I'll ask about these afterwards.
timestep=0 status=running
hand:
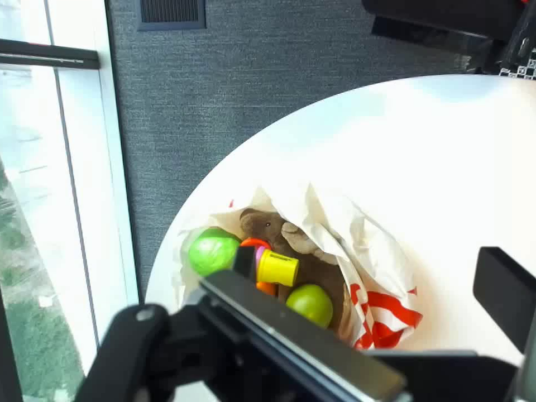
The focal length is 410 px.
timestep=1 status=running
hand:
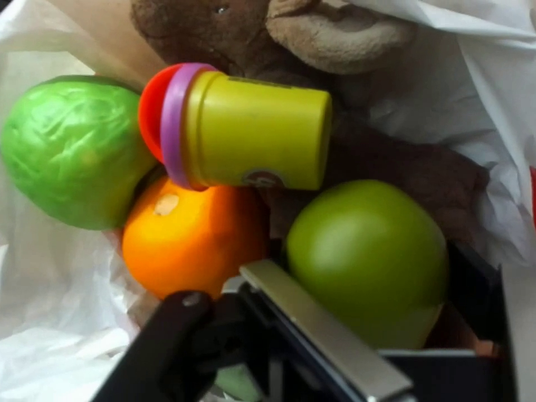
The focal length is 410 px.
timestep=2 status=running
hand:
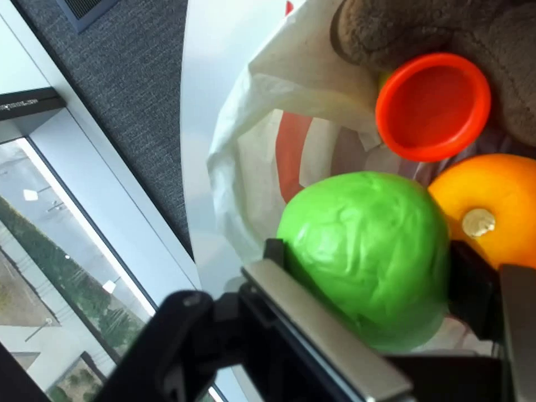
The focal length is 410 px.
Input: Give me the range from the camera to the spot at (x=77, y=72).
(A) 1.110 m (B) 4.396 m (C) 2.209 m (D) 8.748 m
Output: A
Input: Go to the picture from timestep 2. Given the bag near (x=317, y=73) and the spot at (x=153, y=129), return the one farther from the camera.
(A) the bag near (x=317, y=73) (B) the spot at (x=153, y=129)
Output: B
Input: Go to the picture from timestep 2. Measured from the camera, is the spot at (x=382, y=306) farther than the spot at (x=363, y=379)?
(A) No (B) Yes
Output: B
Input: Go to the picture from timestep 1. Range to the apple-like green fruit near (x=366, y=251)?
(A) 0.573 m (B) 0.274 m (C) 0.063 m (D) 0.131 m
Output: D
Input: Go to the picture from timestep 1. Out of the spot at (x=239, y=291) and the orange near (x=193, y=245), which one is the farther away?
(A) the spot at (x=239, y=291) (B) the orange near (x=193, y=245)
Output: B
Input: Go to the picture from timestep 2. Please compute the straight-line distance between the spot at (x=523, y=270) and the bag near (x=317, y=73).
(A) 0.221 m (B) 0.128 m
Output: B
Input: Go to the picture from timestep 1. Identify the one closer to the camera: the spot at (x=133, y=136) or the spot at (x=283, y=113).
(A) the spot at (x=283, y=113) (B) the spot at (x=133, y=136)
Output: A
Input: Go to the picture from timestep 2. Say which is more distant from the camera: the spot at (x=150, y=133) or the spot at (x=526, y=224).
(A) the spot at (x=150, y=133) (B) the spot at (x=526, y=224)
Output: A
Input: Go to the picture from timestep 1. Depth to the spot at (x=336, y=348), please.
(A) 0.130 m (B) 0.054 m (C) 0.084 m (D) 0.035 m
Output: C
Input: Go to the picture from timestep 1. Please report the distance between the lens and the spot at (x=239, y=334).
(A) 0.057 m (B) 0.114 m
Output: B
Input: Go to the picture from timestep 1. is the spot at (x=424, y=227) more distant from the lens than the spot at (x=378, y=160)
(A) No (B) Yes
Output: A
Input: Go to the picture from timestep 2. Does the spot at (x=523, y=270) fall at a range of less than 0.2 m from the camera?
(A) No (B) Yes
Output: B
